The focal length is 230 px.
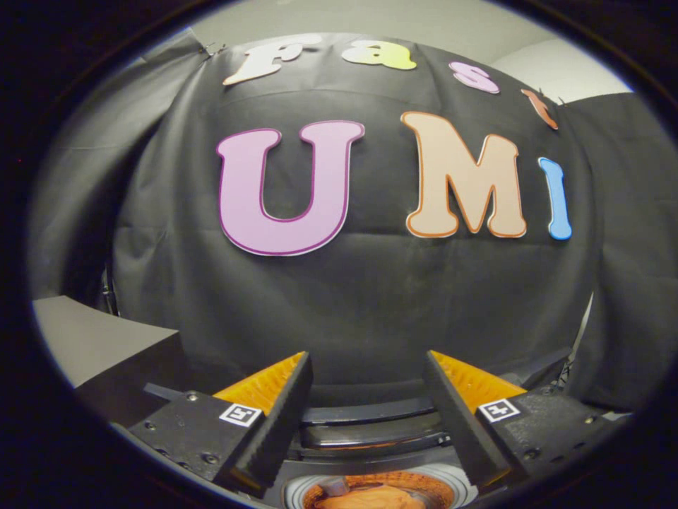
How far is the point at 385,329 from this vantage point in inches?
16.34

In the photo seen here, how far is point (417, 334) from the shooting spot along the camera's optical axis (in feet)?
1.366

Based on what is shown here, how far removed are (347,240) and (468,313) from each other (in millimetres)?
308

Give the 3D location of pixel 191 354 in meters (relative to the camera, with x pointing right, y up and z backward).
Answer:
(-0.361, -0.260, -0.416)

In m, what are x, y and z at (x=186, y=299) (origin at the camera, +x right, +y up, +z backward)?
(-0.334, -0.104, -0.414)

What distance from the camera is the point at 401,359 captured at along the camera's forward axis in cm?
41.5

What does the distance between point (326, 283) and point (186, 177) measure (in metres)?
0.421

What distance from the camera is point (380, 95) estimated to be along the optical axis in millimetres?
411

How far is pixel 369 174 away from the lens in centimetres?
40.9

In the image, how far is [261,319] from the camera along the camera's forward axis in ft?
1.358

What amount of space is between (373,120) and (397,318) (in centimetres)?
46.9

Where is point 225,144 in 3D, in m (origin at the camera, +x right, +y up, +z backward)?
(-0.254, 0.271, -0.404)

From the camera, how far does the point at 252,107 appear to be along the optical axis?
1.339 feet

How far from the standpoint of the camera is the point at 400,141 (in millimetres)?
409

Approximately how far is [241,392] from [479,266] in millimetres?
478

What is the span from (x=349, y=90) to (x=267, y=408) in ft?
2.015

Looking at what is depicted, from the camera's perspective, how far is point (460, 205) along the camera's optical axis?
0.407 metres

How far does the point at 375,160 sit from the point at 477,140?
273 millimetres
